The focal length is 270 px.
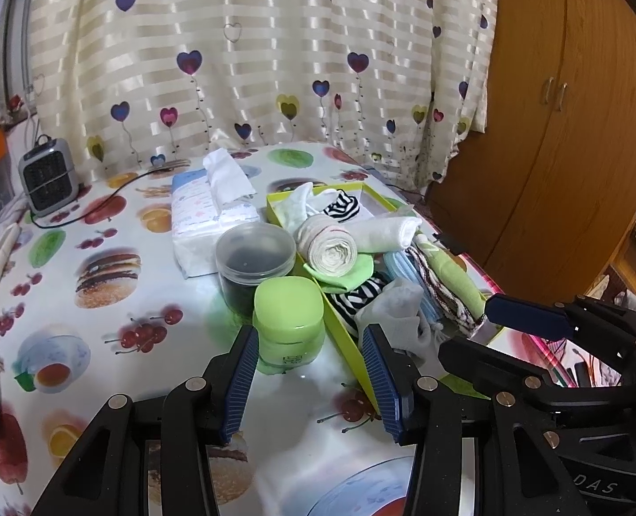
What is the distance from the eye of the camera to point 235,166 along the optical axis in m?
0.28

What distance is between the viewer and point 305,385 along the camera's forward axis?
199mm

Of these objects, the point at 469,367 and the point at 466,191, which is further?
the point at 466,191

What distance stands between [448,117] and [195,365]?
0.99 meters

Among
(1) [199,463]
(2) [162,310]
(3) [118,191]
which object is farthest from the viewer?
(3) [118,191]

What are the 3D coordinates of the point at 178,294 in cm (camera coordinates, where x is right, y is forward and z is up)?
(-14.0, 24.9, -3.6)

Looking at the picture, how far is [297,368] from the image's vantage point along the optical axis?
0.688 ft

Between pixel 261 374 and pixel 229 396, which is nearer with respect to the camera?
pixel 229 396

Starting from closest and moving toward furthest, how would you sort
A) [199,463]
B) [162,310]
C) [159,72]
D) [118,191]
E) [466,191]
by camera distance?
[199,463], [162,310], [118,191], [159,72], [466,191]

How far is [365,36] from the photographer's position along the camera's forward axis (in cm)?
57.7

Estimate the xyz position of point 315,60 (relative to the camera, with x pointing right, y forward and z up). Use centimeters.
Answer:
(-0.1, 55.4, 49.2)

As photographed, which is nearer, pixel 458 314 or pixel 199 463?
pixel 199 463

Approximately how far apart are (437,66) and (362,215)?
74.7 centimetres

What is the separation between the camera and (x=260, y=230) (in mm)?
241

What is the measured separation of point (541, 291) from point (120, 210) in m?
1.19

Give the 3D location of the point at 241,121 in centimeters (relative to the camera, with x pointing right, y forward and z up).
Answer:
(-19.0, 61.1, 34.6)

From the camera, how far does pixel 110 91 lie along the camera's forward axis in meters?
0.38

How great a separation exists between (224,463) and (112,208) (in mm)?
408

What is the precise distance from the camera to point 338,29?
0.54m

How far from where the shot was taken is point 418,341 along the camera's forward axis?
182 millimetres

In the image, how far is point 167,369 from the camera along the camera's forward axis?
19.0 cm

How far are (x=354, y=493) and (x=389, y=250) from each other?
21.1 cm

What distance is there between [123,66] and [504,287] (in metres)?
1.36
